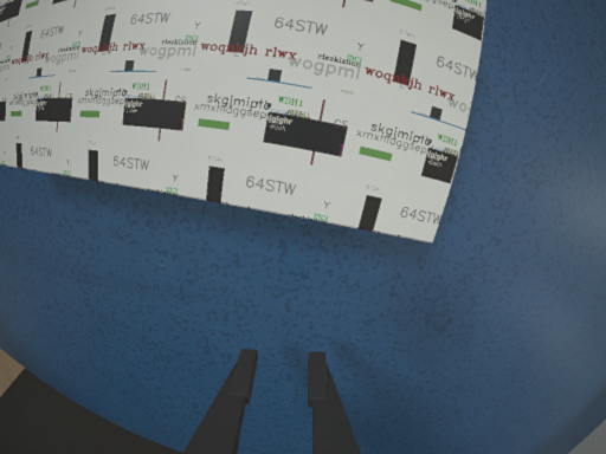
Where along the depth axis is the spot at (137,195), counting from the camera, in cm? Number only.
Answer:
14.6
The box near (247,101) from the spot at (294,225), distance, in cm? Number only.
Answer:
7.6
Which of the spot at (413,77) or the spot at (394,342) is the shorter distance from the camera?
Answer:
spot at (413,77)
What depth would a depth sensor at the camera report for the spot at (346,306), in cm? Number only.
Answer:
16.7
is the spot at (294,225) more distant from the lens than the spot at (318,0)
Answer:
Yes.
Tell me the distance between the camera and the box near (247,101). Report lengths in cm. Number only.
Answer:
8.6
